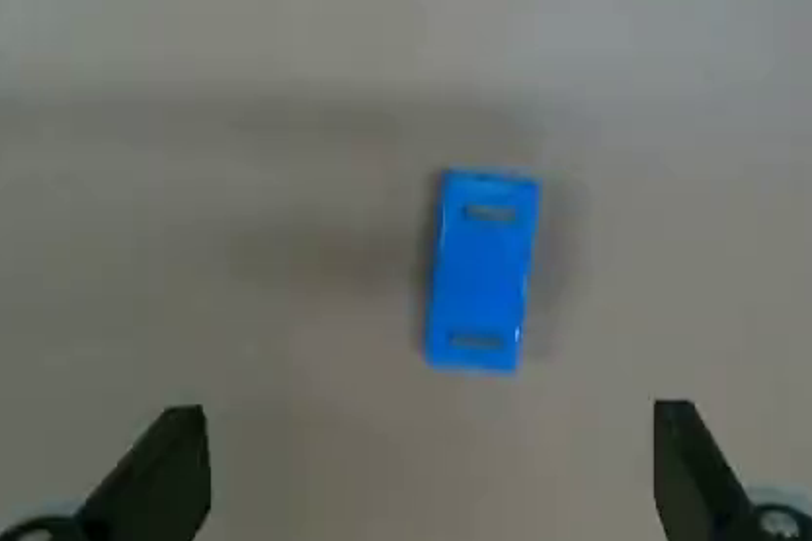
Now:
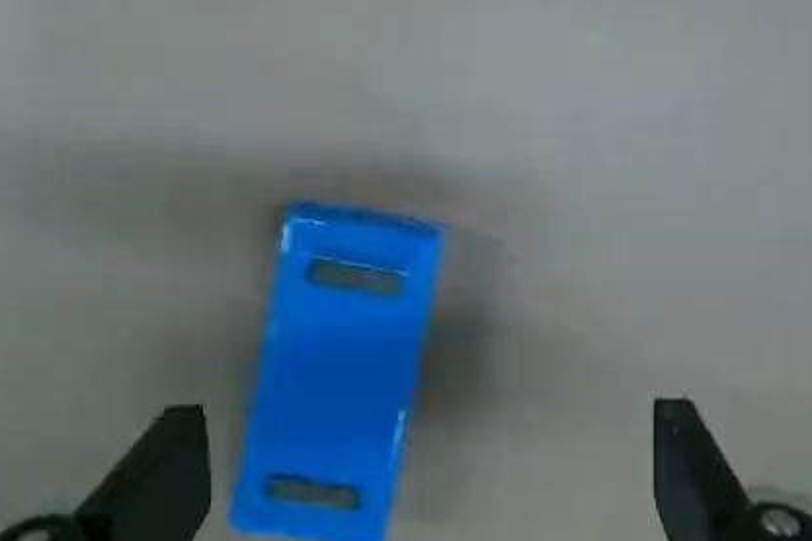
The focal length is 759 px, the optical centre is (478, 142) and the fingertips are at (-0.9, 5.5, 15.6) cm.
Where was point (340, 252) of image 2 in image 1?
[480, 202]
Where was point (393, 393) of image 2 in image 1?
[516, 286]
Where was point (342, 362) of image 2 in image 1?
[485, 266]
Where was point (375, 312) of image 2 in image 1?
[502, 236]
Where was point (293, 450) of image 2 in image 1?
[459, 316]
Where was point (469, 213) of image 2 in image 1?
[556, 159]
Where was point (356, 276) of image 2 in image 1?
[490, 214]
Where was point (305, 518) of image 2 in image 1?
[468, 354]
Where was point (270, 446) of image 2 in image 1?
[445, 312]
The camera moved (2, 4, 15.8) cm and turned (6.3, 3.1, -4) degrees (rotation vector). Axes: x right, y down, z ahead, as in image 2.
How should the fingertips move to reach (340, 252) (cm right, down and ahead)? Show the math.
Same point in image 1: (480, 202)
Lens distortion: small
With the camera's turn undone = (480, 202) rotated by (-6.3, -3.1, 4) degrees = (431, 286)
Disparity in x = 431 − 340 = 91 px
Pixels from centre = 431 − 478 = -47 px
Depth = (focal length × move right − pixels from centre × move ahead) / disparity = (759 × 2 − (-47) × 15.8) / 91 = (1518 − (-742.6)) / 91 = 2260.6 / 91 = 24.8 cm
Right of the camera = (x − centre x) × depth / focal length = (340 − 478) × 24.8 / 759 = -4.5 cm
Down from the camera = (y − centre y) × depth / focal length = (252 − 142) × 24.8 / 759 = 3.6 cm
Offset = (right, down, depth) − fingertips = (-4.5, 3.6, 24.8) − (-0.9, 5.5, 15.6) = (-3.6, -1.9, 9.2) cm
Is that point where the fingertips would close? no
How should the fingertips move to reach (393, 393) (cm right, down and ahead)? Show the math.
Same point in image 1: (516, 286)
Lens distortion: small
With the camera's turn undone = (516, 286) rotated by (-6.3, -3.1, 4) degrees = (462, 375)
Disparity in x = 462 − 393 = 69 px
Pixels from centre = 462 − 478 = -16 px
Depth = (focal length × move right − pixels from centre × move ahead) / disparity = (759 × 2 − (-16) × 15.8) / 69 = (1518 − (-252.8)) / 69 = 1770.8 / 69 = 25.7 cm
Right of the camera = (x − centre x) × depth / focal length = (393 − 478) × 25.7 / 759 = -2.9 cm
Down from the camera = (y − centre y) × depth / focal length = (393 − 142) × 25.7 / 759 = 8.5 cm
Offset = (right, down, depth) − fingertips = (-2.9, 8.5, 25.7) − (-0.9, 5.5, 15.6) = (-2.0, 3.0, 10.1) cm
Is that point where the fingertips would close? no
